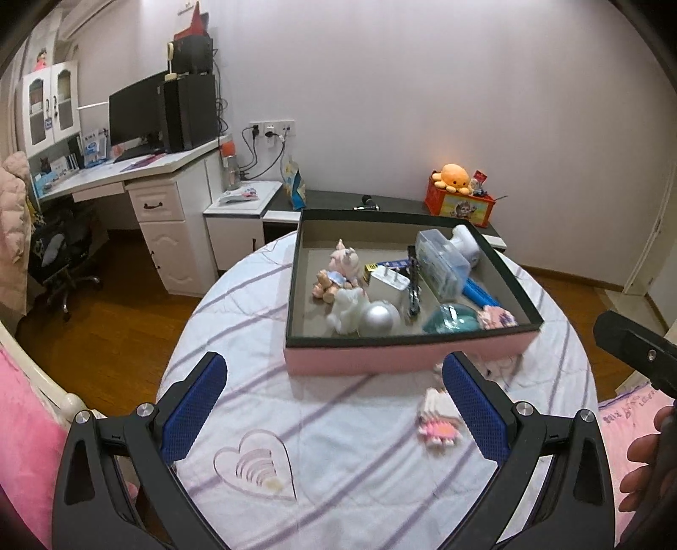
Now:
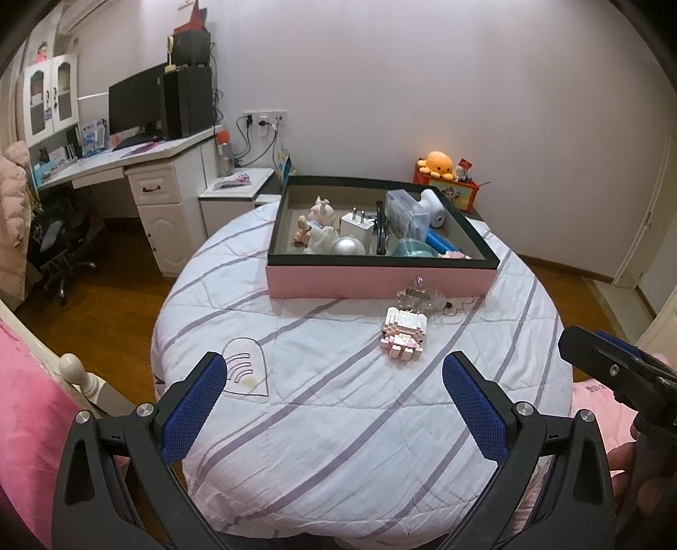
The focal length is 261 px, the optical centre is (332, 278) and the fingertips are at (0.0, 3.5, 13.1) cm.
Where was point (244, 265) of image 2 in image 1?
[255, 330]
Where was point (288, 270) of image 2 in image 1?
[311, 352]
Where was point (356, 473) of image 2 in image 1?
out of view
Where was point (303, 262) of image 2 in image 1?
[329, 345]
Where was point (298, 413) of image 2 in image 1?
[330, 517]
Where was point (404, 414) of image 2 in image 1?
[439, 506]
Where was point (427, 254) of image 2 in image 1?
[470, 323]
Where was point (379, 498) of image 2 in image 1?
out of view
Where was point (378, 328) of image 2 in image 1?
[414, 412]
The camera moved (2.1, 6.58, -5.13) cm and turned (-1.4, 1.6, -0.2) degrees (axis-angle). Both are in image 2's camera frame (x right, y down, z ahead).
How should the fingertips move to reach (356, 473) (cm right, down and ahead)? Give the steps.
Match in image 1: out of view, so can't triangulate
Estimated depth ≈ 15.4 cm
Right of the camera ≈ 1.8 cm
Down from the camera ≈ 14.5 cm
Offset = (right, down, depth) − fingertips = (1.8, 14.5, 15.4) − (0.0, 3.5, 13.1) = (1.8, 11.0, 2.3) cm
Between the fingers? no
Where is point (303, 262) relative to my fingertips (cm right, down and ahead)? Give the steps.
Match in image 1: (329, 345)
Lens distortion: small
Without the rotation = (329, 345) rotated by (1.4, -1.6, 0.2) degrees = (322, 338)
Shift in y = 338 − 262 = 76 px
Pixels from centre = 338 − 278 = 60 px
Depth = (focal length × move down − pixels from centre × move ahead) / shift = (261 × 6.58 − 60 × (-5.13)) / 76 = (1717.38 − (-307.8)) / 76 = 2025.18 / 76 = 26.6 cm
Right of the camera = (x − centre x) × depth / focal length = (303 − 332) × 26.6 / 261 = -3.0 cm
Down from the camera = (y − centre y) × depth / focal length = (262 − 278) × 26.6 / 261 = -1.6 cm
Offset = (right, down, depth) − fingertips = (-3.0, -1.6, 26.6) − (0.0, 3.5, 13.1) = (-3.0, -5.1, 13.5) cm
Between the fingers? no
